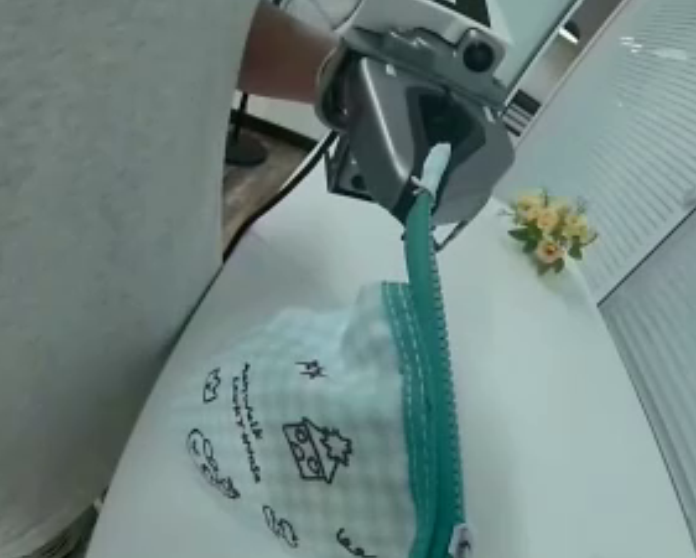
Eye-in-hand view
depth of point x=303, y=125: around 262.5 centimeters
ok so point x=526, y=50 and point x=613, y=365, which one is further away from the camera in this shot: point x=526, y=50
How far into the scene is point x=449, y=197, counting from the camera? around 16.8 centimeters
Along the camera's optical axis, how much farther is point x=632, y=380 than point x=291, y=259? around 9.2 centimeters
